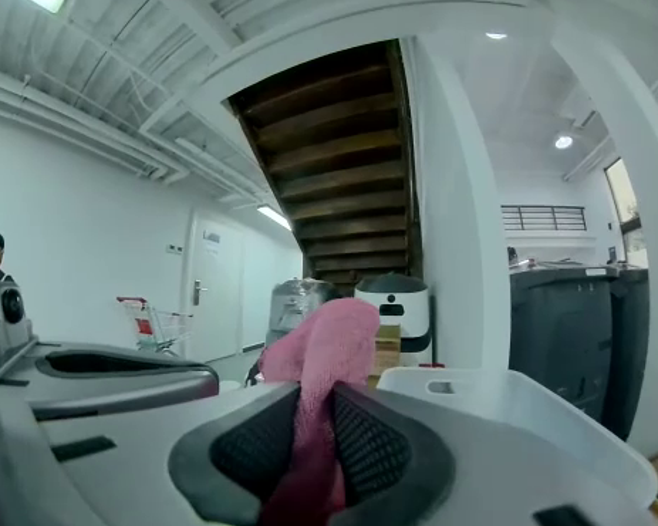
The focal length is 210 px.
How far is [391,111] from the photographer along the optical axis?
1.38m

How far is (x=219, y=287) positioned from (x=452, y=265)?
292.7 cm

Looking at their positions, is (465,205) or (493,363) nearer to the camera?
(493,363)

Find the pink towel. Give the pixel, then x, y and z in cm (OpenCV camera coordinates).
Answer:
(324, 343), at (-0.2, 4.3, 10.9)

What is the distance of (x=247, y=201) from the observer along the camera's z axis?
3.06 meters

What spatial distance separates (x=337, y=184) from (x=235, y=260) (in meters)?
2.19

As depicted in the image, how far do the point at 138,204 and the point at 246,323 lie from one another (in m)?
2.38

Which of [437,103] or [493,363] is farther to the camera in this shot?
[437,103]

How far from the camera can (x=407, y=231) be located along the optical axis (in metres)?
2.09

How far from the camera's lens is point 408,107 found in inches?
60.86

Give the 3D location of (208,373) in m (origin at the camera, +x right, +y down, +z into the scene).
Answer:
(-0.061, 0.056, 0.092)

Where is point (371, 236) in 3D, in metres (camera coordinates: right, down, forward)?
(0.476, -0.296, 2.379)

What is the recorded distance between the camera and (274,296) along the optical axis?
175.8 cm

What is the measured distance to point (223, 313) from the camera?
2916 mm

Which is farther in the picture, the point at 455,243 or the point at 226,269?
the point at 226,269

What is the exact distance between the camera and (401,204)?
189.8 cm

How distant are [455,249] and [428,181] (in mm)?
859

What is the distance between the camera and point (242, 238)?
135.04 inches
